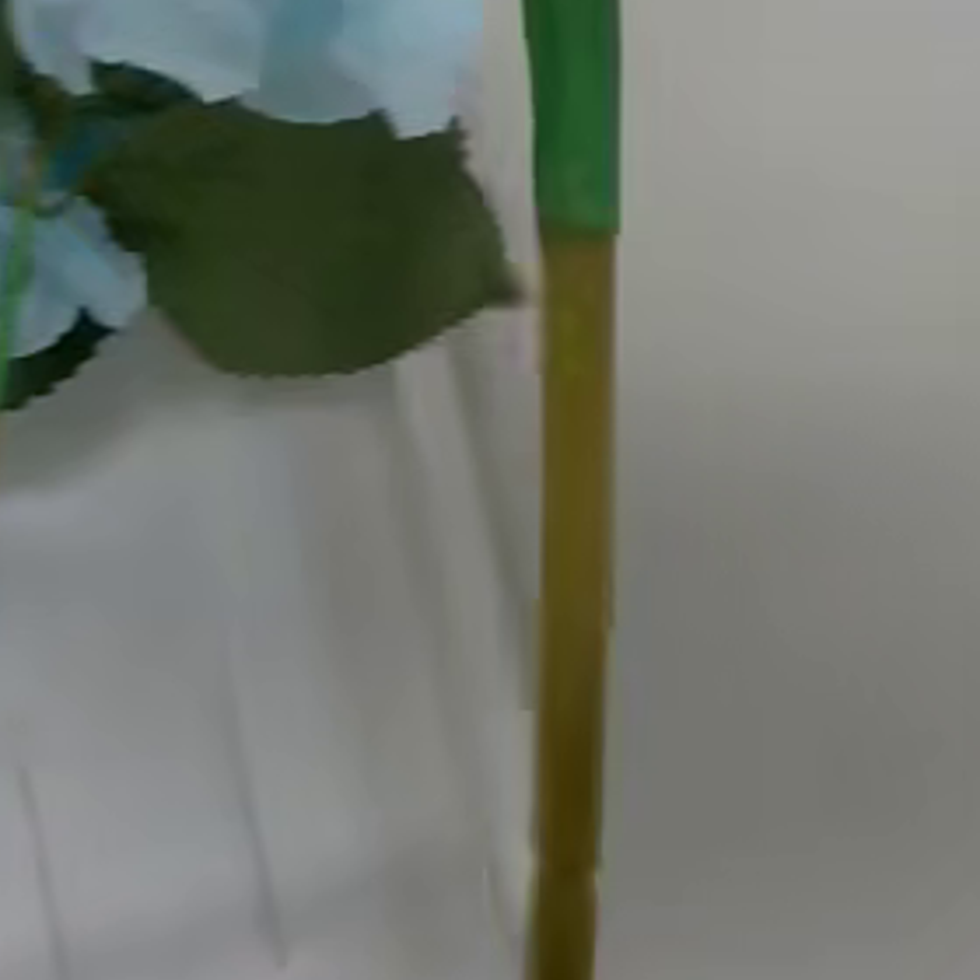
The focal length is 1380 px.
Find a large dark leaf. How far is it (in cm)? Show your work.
Location: (250, 246)
Edge pixels: (153, 285), (465, 160)
Size in pixels = √((465 − 153)² + (285 − 160)²) = 336 px
Physical size ≈ 8.5 cm
Distance = focal length × physical size ÷ size in pixels = 1380 × 8.5 ÷ 336 = 34.9 cm
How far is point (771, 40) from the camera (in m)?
0.422
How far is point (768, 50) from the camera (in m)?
0.421
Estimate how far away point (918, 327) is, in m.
0.423
